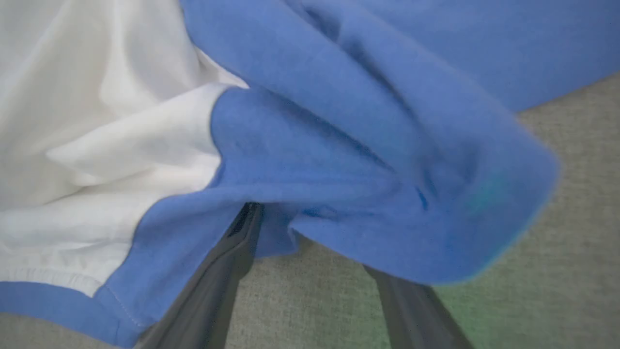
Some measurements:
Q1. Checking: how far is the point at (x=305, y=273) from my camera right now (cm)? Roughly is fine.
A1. about 10 centimetres

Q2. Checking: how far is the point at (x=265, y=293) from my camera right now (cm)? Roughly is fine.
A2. about 10 centimetres

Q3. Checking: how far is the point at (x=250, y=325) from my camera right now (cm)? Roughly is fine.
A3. about 10 centimetres

